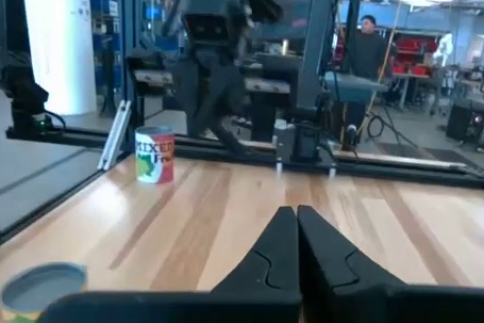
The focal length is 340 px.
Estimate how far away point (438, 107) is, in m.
4.242
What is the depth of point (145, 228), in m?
0.461
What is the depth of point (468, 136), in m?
3.995
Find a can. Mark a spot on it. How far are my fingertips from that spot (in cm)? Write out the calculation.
Where the fingertips would meet: at (287, 221), depth: about 10.9 cm
Can: at (156, 135), depth: about 58.1 cm
Forward = object depth - fingertip depth = 58.1 - 10.9 = 47.2 cm
Right of the fingertips: about -17.6 cm
Down from the fingertips: about -6.5 cm
Straight-line distance = sqrt(forward^2 + right^2 + down^2) = sqrt(47.2^2 + (-17.6)^2 + (-6.5)^2) = 50.8 cm
